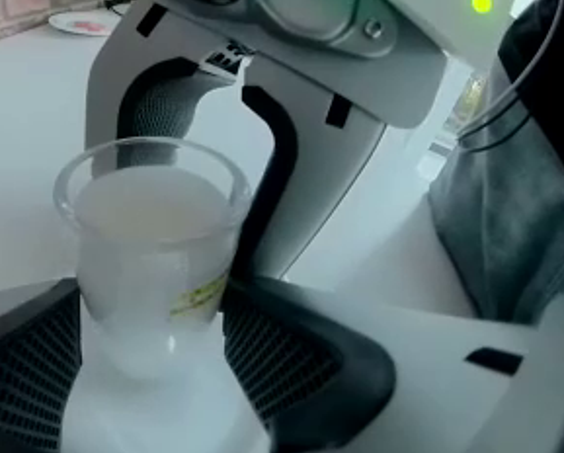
Which one is deeper in the image, the point at [321, 26] or the point at [47, 49]? -> It's the point at [47, 49].
Which one is deeper in the image, the point at [235, 98] or the point at [307, 217]? -> It's the point at [235, 98].
Which one is deeper in the image, the point at [282, 53] or the point at [40, 84]? -> It's the point at [40, 84].
Depth to the point at [414, 114], please. Answer in cm. -> About 11.5 centimeters.
What distance separates the point at [307, 217] from the point at [282, 53]? Answer in cm. -> roughly 6.5 centimeters
how far is it the point at [321, 26] to the point at [235, 98]
Answer in cm. -> They're about 28.4 centimeters apart.
Distance from the point at [40, 84] to the point at [47, 49]? Answer in cm. -> It comes to 11.8 centimeters.
